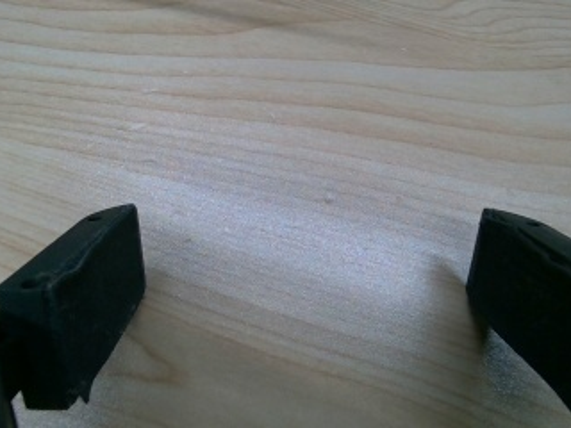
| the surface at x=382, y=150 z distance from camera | 120 mm |
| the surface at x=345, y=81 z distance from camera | 132 mm |
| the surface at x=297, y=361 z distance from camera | 92 mm |
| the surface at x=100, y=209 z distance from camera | 108 mm |
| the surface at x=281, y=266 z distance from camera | 103 mm |
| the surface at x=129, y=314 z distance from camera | 87 mm |
